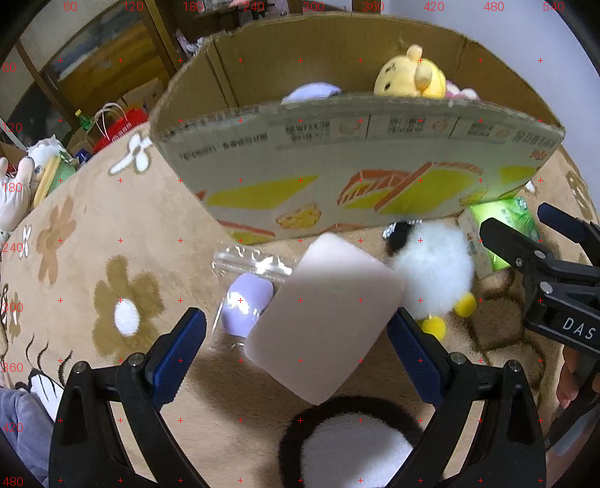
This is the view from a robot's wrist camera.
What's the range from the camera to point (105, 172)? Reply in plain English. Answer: The depth at point (105, 172) is 23.4 centimeters.
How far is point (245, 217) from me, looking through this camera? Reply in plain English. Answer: The camera sees point (245, 217) at a depth of 13.0 centimeters.
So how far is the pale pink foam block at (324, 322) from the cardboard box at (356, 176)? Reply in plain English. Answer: From the pale pink foam block at (324, 322) to the cardboard box at (356, 176) it is 6.9 centimeters.
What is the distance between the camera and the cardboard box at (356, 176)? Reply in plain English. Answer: From the lens, the cardboard box at (356, 176) is about 10.5 centimeters away.
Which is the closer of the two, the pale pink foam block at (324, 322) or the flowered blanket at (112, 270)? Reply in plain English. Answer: In the comparison between the pale pink foam block at (324, 322) and the flowered blanket at (112, 270), the closer to the camera is the pale pink foam block.
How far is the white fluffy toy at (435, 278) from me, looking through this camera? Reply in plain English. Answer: Relative to the camera, the white fluffy toy at (435, 278) sits at a depth of 10.8 centimeters.
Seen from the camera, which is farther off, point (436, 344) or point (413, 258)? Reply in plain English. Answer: Measured from the camera, the farther of point (436, 344) and point (413, 258) is point (413, 258).
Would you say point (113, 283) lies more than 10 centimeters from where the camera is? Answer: Yes
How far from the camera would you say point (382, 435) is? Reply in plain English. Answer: The depth of point (382, 435) is 10.9 centimeters.
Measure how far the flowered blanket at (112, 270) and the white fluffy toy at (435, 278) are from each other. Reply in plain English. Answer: The distance separating the flowered blanket at (112, 270) and the white fluffy toy at (435, 278) is roughly 26.7 centimeters.
